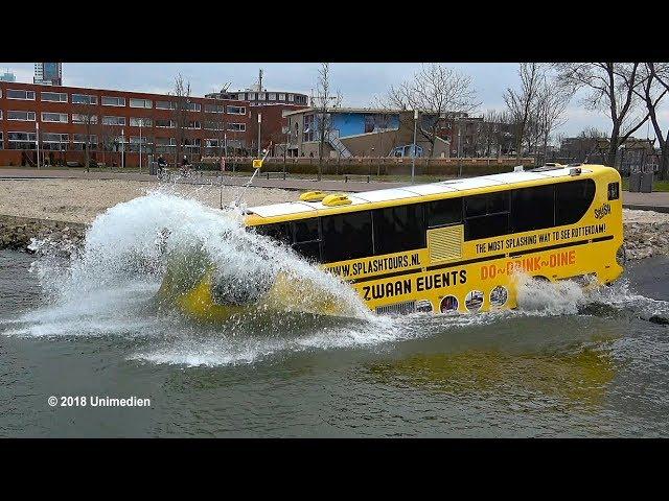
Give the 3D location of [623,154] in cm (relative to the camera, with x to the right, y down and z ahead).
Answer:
(2136, -707, 5122)

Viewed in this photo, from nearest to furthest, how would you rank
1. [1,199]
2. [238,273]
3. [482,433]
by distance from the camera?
[482,433], [238,273], [1,199]

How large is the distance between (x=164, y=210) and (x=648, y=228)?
20.7m

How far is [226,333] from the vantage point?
41.0 ft

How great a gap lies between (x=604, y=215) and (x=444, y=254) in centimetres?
395

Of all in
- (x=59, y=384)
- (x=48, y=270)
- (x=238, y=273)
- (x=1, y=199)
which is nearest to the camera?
(x=59, y=384)

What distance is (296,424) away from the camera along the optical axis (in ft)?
29.3

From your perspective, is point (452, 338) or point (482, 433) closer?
point (482, 433)

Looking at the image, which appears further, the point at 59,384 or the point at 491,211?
the point at 491,211

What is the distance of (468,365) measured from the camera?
1131 centimetres

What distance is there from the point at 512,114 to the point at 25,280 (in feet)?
153

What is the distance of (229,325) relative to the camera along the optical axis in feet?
41.4

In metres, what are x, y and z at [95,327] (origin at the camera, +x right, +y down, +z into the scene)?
(-4.53, 1.46, 13.15)

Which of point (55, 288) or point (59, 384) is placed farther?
point (55, 288)

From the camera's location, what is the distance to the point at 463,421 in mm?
9016

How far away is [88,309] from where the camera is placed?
14547 millimetres

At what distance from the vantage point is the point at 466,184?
1484 centimetres

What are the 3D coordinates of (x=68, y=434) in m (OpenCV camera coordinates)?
(-3.21, 2.22, 8.35)

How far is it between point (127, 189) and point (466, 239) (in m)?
34.3

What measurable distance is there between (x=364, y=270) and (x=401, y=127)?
62.0 meters

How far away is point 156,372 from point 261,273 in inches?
110

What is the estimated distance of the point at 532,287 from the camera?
1441 cm

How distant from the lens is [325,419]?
912 cm
